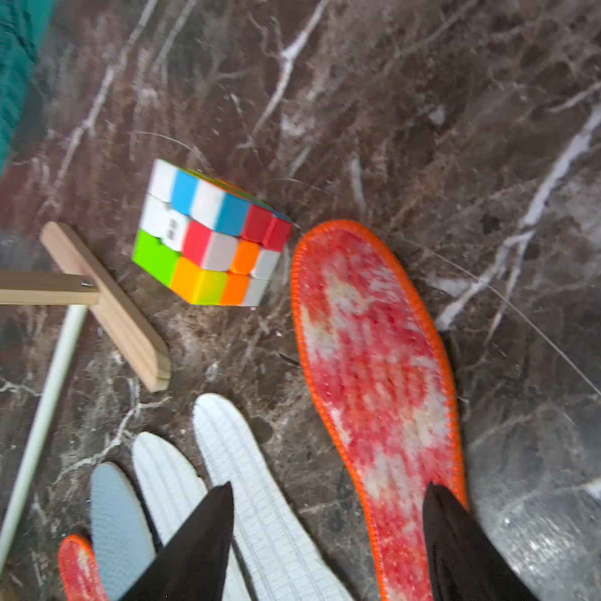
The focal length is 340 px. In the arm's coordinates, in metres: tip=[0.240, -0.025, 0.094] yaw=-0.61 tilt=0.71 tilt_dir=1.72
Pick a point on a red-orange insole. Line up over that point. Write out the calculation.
Red-orange insole: at (370, 345)
Where the gripper would land: (409, 425)
Gap right in the picture ~ -0.019 m
Gap up in the picture ~ 0.036 m
Picture right, in the arm's axes = (cos(yaw), sin(yaw)) = (cos(-0.61), sin(-0.61)) = (0.820, -0.573)
Picture up, in the arm's axes = (-sin(yaw), cos(yaw)) = (0.573, 0.820)
Move = gap right * picture right + gap up * picture up = -0.019 * (0.820, -0.573) + 0.036 * (0.573, 0.820) = (0.005, 0.040) m
New position = tip + move = (0.240, -0.025) + (0.005, 0.040) = (0.245, 0.015) m
Distance to move = sqrt(0.005**2 + 0.040**2) = 0.040 m
Already lined up (within 0.02 m)? 0.040 >= 0.02, so no
